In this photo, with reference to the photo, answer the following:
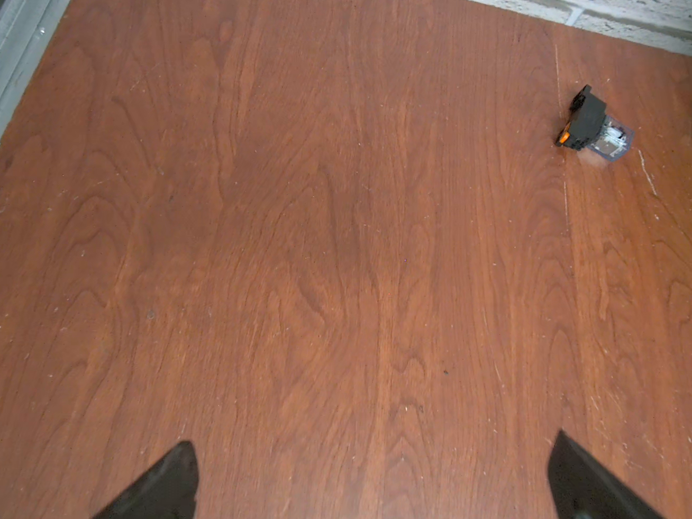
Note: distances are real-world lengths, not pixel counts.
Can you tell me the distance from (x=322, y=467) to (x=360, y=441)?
3.2 cm

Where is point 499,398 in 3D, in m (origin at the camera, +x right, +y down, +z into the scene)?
(0.129, 0.108, 0.288)

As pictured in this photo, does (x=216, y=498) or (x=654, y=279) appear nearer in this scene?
(x=216, y=498)

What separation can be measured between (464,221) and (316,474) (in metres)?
0.234

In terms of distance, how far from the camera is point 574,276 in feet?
1.063

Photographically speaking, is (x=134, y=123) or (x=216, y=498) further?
(x=134, y=123)

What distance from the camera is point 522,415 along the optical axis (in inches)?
11.23

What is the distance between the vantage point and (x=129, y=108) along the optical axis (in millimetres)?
338

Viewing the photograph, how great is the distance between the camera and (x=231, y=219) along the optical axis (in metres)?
0.315

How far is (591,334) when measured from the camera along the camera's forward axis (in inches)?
12.17

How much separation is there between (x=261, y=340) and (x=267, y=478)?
0.091m

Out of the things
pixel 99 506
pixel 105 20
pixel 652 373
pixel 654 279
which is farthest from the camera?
pixel 105 20

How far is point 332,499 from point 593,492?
0.230 meters

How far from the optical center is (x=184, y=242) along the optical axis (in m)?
0.306

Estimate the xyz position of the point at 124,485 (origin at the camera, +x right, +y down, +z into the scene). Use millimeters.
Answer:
(-148, 142, 256)

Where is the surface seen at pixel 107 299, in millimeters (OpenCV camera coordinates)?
(-181, 28, 290)

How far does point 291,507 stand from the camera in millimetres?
258

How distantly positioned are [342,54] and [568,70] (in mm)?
270

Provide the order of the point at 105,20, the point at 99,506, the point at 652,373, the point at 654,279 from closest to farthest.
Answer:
the point at 99,506 < the point at 652,373 < the point at 654,279 < the point at 105,20

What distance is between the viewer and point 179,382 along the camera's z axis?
0.907 feet

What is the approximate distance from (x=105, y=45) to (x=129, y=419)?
12.50 inches

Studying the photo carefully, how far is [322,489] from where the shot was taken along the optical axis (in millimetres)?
262

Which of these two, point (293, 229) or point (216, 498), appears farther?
point (293, 229)
